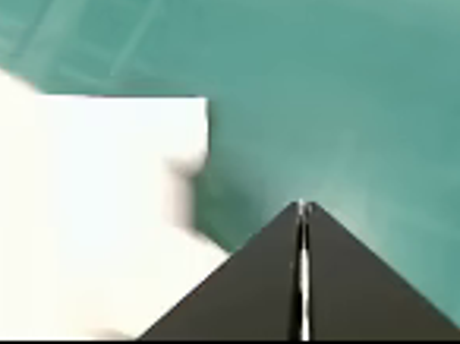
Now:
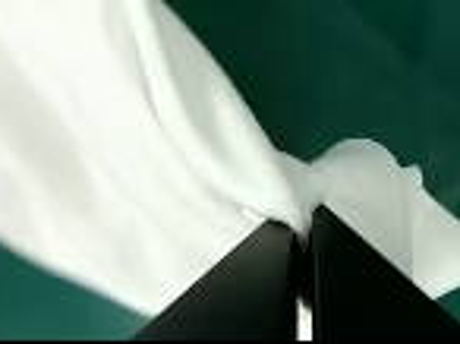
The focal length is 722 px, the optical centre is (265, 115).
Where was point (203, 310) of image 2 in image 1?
on the gripper
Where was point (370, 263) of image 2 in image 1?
on the gripper
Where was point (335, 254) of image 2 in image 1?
on the gripper
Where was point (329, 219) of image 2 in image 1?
on the gripper
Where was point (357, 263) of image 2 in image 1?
on the gripper
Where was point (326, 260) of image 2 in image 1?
on the gripper
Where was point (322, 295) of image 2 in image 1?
on the gripper
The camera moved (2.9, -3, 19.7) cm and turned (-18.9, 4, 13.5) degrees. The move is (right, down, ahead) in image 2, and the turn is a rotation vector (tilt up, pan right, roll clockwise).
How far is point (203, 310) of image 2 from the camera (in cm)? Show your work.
Same point in image 1: it moves with the camera, so can't triangulate
Estimated depth ≈ 11.2 cm
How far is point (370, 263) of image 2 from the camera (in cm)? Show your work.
Same point in image 1: it moves with the camera, so can't triangulate
Estimated depth ≈ 12.9 cm
